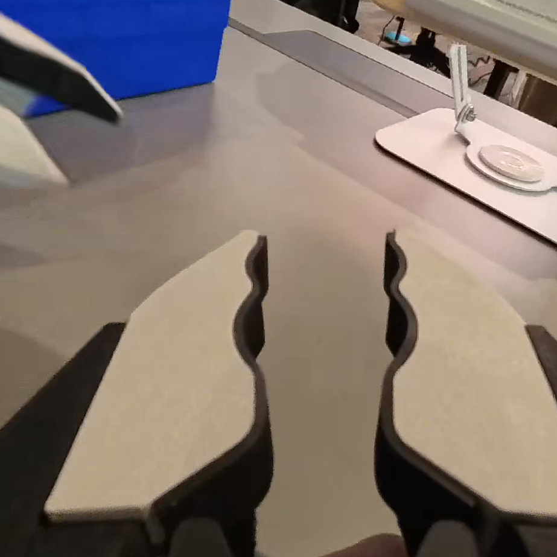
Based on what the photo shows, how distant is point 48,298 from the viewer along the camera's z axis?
24.7 cm

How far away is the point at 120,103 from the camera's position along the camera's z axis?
16.23 inches

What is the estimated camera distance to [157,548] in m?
0.07

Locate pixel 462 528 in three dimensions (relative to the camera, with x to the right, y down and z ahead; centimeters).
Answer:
(2.3, 3.1, 5.8)

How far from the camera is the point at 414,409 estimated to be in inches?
2.91

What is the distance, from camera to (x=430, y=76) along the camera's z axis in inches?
24.25

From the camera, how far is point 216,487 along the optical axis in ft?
0.23

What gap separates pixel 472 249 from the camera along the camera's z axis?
33.5 centimetres

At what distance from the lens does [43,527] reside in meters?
0.06

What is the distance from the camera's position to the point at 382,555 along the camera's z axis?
177 millimetres

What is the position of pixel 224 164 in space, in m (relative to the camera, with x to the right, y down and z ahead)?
(-0.037, -0.085, 0.367)
